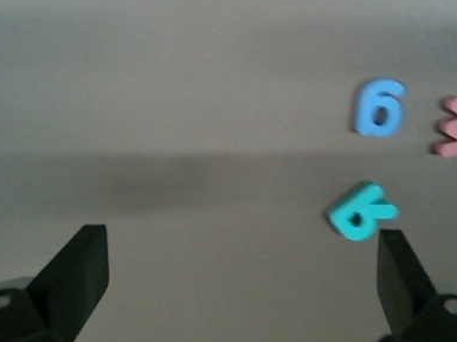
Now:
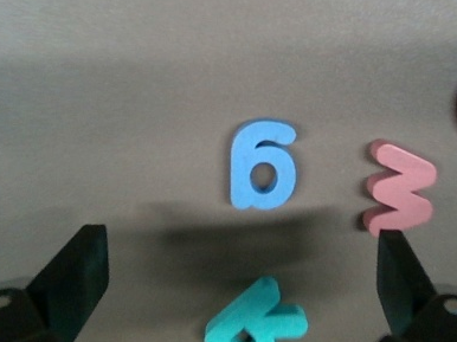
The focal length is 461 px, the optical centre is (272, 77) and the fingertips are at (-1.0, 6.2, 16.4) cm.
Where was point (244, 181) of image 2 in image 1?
[367, 117]
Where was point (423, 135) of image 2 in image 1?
out of view
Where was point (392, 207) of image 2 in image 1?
[456, 139]
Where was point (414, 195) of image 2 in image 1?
out of view
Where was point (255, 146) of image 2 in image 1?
[376, 95]
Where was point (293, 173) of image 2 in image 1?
[399, 114]
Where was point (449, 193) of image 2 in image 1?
out of view
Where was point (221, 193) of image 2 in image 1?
[348, 123]
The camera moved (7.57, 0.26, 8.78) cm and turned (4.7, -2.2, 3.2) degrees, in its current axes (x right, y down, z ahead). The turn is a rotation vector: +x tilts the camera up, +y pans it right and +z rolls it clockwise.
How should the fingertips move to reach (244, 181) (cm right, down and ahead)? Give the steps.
Match in image 1: (367, 117)
Lens distortion: small
With the camera's turn undone = (367, 117) rotated by (-4.7, 2.2, -3.2) degrees = (390, 150)
Disparity in x = 390 - 244 = 146 px
Pixels from centre = 390 - 272 = 118 px
Depth = (focal length · move right - pixels from centre · move ahead) / disparity = (461 · 7.57 - 118 · 8.78) / 146 = (3489.77 - 1036.04) / 146 = 2453.73 / 146 = 16.8 cm
Right of the camera = (x - centre x) · depth / focal length = (244 - 272) · 16.8 / 461 = -1.0 cm
Down from the camera = (y - centre y) · depth / focal length = (181 - 77) · 16.8 / 461 = 3.8 cm
From the fingertips = (right, down, depth) - fingertips = (-1.0, 3.8, 16.8) - (-1.0, 6.2, 16.4) = (0.0, -2.4, 0.4) cm
Between the fingers? no
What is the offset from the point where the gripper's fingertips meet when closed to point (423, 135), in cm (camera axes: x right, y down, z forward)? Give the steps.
Match in image 1: out of view, so can't triangulate
Depth ≈ 17.8 cm
Right of the camera = (x - centre x) · depth / focal length = (423 - 272) · 17.8 / 461 = 5.8 cm
Down from the camera = (y - centre y) · depth / focal length = (135 - 77) · 17.8 / 461 = 2.2 cm
From the fingertips = (right, down, depth) - fingertips = (5.8, 2.2, 17.8) - (-1.0, 6.2, 16.4) = (6.8, -4.0, 1.4) cm
Between the fingers? no
